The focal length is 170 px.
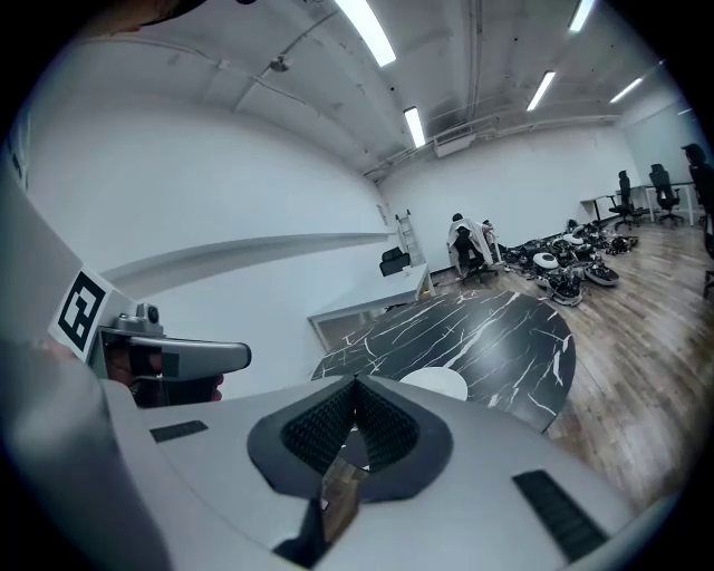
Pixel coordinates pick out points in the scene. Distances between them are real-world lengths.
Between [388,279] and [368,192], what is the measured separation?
112.78 inches

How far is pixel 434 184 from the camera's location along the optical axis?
146.20 inches

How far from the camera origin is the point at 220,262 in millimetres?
959

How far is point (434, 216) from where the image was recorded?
3.945 metres

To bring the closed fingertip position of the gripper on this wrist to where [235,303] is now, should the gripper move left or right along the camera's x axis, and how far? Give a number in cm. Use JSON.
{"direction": "left", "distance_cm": 82.5}

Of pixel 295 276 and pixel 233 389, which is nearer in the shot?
pixel 233 389

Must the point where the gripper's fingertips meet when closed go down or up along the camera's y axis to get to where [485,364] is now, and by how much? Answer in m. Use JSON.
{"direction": "down", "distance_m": 0.109}

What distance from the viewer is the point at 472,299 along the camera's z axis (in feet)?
1.987

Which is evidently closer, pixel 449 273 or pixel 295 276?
pixel 295 276

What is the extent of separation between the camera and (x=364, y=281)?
2541mm

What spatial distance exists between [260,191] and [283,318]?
1096 mm

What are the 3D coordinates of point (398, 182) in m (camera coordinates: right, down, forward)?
(1.120, -2.934, 4.105)

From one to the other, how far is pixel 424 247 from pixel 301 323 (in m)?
3.916

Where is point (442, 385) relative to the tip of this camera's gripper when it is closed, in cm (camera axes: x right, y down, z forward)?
(17.7, 14.2, 18.6)

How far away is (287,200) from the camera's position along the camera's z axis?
1434 mm

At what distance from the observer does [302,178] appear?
1718 millimetres

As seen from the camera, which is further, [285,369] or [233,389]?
[285,369]

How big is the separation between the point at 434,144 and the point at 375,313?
160.24 inches

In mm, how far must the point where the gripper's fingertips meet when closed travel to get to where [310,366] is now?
1458

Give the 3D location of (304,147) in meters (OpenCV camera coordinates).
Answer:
(-0.761, -1.992, 1.898)

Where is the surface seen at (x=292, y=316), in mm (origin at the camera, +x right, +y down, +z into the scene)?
(-554, 232, 1366)

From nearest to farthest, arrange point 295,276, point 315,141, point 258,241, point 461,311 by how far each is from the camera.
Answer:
point 461,311, point 258,241, point 295,276, point 315,141

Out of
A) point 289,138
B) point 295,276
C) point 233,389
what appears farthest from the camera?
point 289,138

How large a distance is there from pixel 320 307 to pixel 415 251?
3548 millimetres

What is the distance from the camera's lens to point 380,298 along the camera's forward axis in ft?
3.613

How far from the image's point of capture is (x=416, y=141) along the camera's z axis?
2458 millimetres

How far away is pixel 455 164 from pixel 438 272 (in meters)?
2.878
